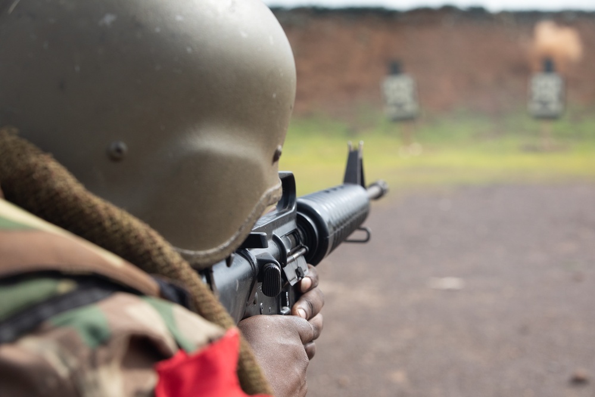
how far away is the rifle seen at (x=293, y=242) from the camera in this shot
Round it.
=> 45 inches
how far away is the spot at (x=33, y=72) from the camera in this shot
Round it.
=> 32 inches
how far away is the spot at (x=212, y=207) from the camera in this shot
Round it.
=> 34 inches
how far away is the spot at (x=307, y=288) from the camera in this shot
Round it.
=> 45 inches
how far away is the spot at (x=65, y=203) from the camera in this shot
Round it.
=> 29 inches
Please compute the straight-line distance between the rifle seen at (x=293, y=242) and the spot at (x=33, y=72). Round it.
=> 17 inches
